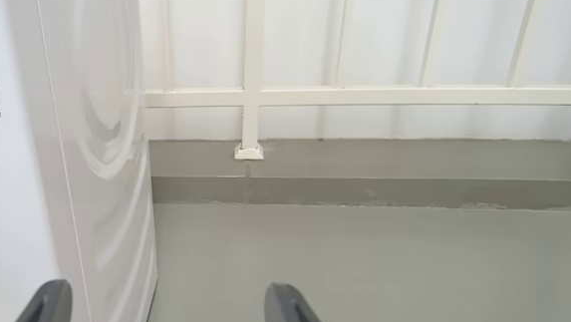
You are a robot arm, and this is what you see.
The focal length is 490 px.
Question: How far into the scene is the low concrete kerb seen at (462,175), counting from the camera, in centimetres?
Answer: About 120.0 cm

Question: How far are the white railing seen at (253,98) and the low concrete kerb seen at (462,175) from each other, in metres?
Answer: About 0.485 m

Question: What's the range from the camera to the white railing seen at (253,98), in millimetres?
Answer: About 1168 mm

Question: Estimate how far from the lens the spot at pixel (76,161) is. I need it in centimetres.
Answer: About 40.0 cm

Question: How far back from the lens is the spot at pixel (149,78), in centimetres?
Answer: About 114.6 cm

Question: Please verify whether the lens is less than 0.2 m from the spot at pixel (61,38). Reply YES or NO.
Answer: NO

